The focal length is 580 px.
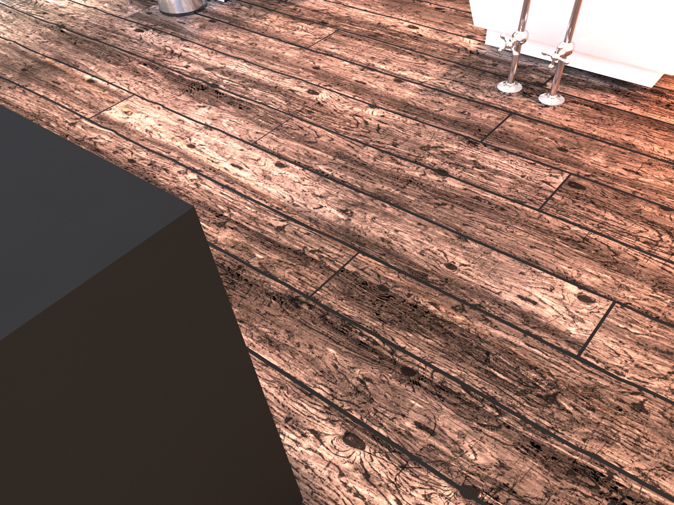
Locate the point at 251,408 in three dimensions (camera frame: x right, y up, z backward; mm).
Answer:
(-108, -167, -734)

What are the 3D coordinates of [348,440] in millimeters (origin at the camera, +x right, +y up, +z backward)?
(24, -339, -1203)

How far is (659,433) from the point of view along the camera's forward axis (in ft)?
3.85

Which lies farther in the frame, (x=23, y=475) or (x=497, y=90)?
(x=497, y=90)

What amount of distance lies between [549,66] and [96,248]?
5.83 ft

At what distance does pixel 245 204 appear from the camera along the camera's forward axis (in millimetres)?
1716

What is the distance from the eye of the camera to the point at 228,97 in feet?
7.03

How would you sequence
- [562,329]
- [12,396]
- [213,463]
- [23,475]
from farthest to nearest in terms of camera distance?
[562,329], [213,463], [23,475], [12,396]

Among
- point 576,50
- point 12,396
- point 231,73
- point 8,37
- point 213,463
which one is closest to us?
point 12,396

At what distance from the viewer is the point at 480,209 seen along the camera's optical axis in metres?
1.64

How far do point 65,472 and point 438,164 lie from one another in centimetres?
149

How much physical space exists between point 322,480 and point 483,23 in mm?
1800

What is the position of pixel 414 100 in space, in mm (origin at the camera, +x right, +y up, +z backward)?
(274, 622, -2063)

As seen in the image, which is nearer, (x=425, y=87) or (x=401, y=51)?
(x=425, y=87)

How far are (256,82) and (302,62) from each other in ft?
0.72

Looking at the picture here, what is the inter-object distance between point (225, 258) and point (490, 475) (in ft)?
2.81

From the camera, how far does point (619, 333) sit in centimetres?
133

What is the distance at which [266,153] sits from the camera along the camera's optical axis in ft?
6.19

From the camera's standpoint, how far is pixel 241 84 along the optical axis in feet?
7.24

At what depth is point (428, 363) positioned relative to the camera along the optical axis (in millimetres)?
1309

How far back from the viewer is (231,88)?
219 cm

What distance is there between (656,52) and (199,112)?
60.2 inches

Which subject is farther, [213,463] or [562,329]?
[562,329]
